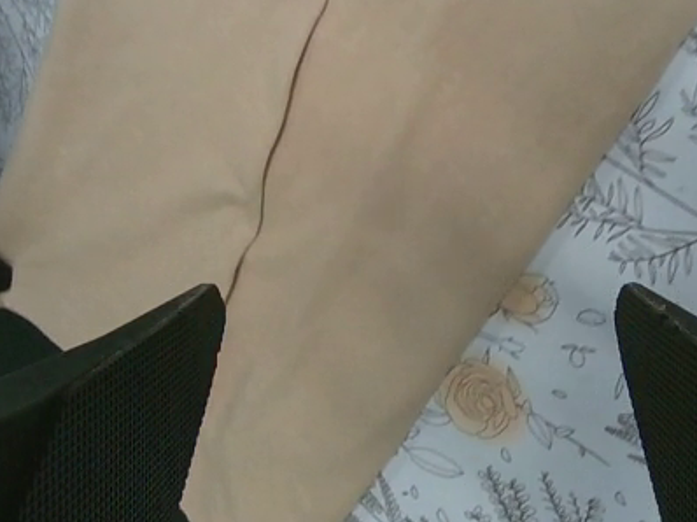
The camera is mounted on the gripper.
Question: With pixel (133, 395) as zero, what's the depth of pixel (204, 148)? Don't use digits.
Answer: Sixteen centimetres.

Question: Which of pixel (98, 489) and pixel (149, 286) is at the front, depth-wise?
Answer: Pixel (98, 489).

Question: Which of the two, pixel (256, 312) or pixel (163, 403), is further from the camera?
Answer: Pixel (256, 312).

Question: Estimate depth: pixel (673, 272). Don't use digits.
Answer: Eighteen centimetres.

